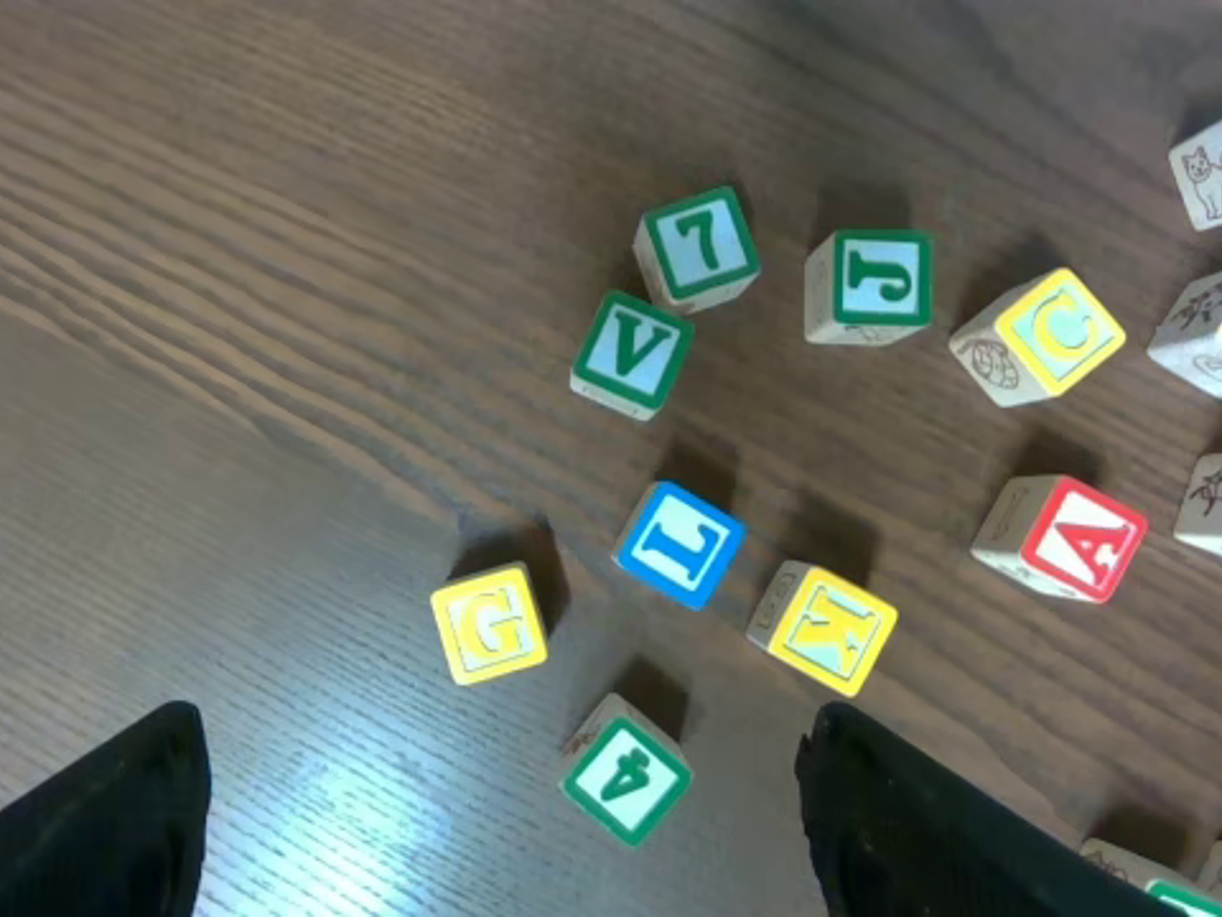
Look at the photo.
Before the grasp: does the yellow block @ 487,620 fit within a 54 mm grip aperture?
Yes.
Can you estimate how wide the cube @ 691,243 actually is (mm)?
The cube @ 691,243 measures 34 mm across.
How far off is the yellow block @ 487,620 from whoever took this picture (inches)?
The yellow block @ 487,620 has a depth from the camera of 10 in.
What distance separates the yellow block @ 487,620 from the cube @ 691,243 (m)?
The segment joining the yellow block @ 487,620 and the cube @ 691,243 has a length of 0.13 m.
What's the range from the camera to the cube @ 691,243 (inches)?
From the lens, the cube @ 691,243 is about 10 in away.
